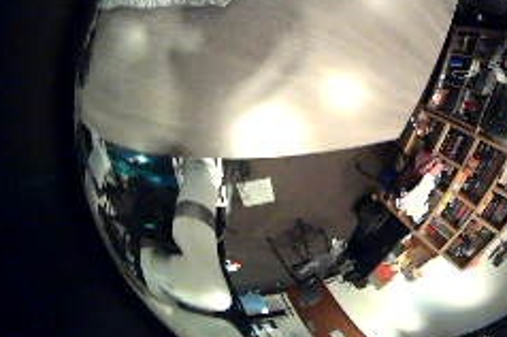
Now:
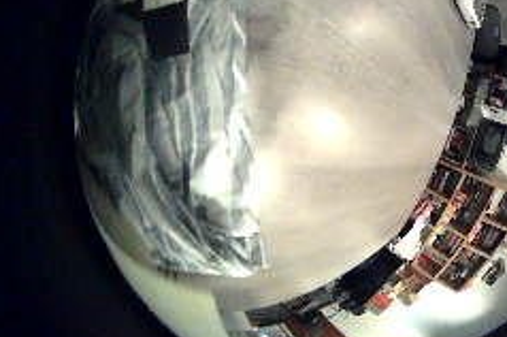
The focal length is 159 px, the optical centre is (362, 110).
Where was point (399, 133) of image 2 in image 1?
out of view
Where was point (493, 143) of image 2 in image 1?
out of view
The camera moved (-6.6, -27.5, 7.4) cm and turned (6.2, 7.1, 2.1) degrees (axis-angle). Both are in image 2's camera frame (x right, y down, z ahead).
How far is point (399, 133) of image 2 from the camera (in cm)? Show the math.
Match in image 1: out of view, so can't triangulate
Depth by eye ≈ 24.7 cm
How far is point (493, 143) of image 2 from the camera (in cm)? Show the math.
Match in image 1: out of view, so can't triangulate
Depth by eye ≈ 144.7 cm
